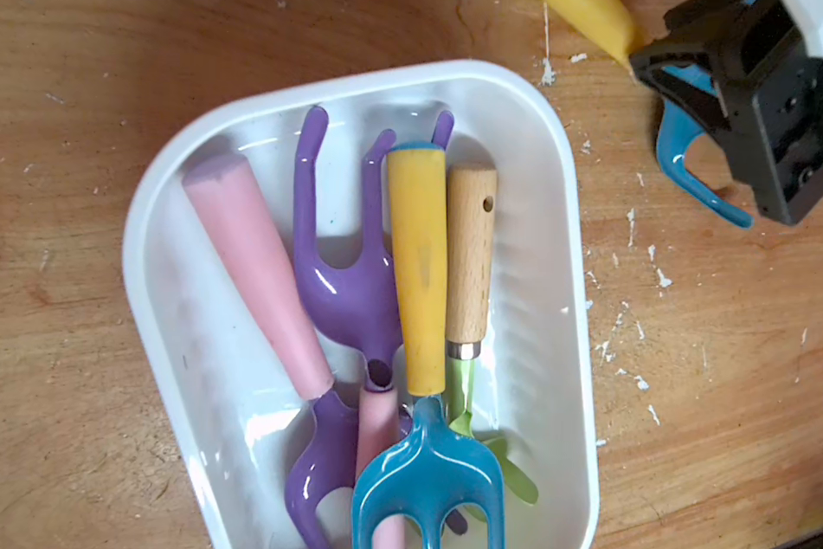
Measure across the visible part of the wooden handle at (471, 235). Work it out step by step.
Actual size ≈ 7.8 cm
Endpoints: (468, 342), (473, 165)
Size in the image = √((473 − 468)² + (342 − 165)²) = 177 px
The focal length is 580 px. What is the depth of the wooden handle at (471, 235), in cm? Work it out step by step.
Distance from the camera = focal length × actual size ÷ size in the image = 580 × 7.8 ÷ 177 = 25.6 cm
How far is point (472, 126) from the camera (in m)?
0.266
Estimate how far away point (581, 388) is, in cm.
26.6
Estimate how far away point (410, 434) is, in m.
0.257
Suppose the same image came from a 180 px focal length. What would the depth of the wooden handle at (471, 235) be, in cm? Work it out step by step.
Distance from the camera = focal length × actual size ÷ size in the image = 180 × 7.8 ÷ 177 = 7.9 cm
